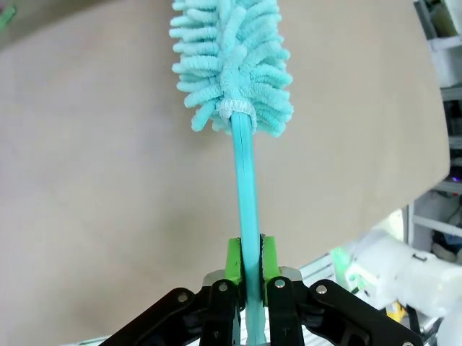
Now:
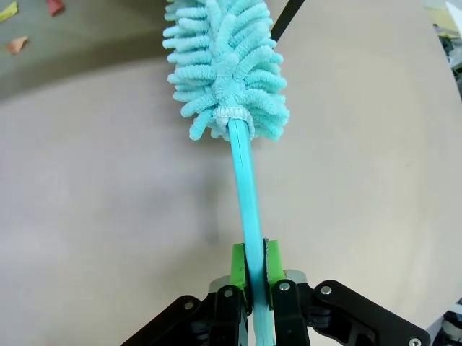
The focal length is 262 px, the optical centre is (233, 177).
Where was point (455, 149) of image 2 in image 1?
[412, 47]
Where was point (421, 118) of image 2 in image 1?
[374, 22]
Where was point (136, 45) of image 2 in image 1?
out of view
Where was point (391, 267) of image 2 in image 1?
[368, 135]
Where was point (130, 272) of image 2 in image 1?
[165, 147]
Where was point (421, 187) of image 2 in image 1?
[382, 74]
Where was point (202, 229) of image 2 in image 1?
hidden
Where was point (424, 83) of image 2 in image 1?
out of view
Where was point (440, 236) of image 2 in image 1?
[409, 116]
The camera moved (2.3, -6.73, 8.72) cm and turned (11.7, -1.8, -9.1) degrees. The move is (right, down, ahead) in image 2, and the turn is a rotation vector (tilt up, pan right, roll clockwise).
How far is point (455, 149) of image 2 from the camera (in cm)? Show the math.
Same point in image 1: (412, 47)
Lens distortion: too large to triangulate
Depth ~ 32.1 cm
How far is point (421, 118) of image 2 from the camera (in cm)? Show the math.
Same point in image 1: (374, 22)
Lens distortion: too large to triangulate
Depth ~ 29.7 cm
